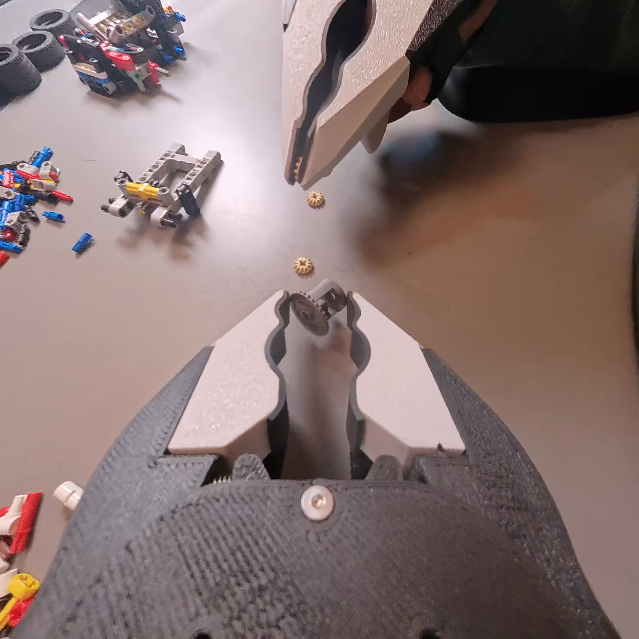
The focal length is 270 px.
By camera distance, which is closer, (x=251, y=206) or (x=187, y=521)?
(x=187, y=521)

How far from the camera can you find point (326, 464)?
0.14 metres

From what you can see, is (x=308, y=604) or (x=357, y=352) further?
(x=357, y=352)

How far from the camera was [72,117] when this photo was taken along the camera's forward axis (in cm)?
25.0

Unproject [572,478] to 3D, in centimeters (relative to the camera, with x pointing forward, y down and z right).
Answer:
(13.3, 7.9, 12.6)

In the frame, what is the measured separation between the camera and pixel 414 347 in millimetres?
95

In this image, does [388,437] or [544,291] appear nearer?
[388,437]

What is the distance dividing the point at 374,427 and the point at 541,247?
196 mm

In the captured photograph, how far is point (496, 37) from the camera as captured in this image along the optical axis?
181mm

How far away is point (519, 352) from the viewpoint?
15.8 centimetres

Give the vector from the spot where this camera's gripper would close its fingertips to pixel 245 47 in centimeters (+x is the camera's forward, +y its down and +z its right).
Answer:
(13.2, -27.4, -7.8)

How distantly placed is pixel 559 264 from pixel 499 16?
0.16 meters

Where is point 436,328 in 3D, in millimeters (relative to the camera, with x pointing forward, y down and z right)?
(165, 5, 72)

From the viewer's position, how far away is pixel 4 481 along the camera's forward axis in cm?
14.1

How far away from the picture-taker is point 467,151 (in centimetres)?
21.9

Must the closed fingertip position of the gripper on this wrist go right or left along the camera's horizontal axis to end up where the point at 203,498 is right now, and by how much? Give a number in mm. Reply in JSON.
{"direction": "left", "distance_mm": 22}

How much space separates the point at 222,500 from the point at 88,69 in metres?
0.38

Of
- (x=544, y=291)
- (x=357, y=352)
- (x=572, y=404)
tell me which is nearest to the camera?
(x=357, y=352)

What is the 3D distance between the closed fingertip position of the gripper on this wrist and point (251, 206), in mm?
104

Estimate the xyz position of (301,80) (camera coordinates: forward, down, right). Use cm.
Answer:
(12.1, -10.8, -0.8)

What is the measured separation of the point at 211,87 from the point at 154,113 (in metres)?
0.06

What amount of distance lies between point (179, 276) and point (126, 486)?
6.09 inches

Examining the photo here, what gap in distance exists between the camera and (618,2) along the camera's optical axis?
17.3cm

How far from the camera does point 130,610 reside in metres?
0.04

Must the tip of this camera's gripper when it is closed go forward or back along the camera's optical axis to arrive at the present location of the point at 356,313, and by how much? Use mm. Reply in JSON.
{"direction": "back", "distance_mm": 37}

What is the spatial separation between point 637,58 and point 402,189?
0.649 ft

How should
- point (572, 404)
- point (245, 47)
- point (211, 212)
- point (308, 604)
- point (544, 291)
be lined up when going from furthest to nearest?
point (245, 47) → point (211, 212) → point (544, 291) → point (572, 404) → point (308, 604)
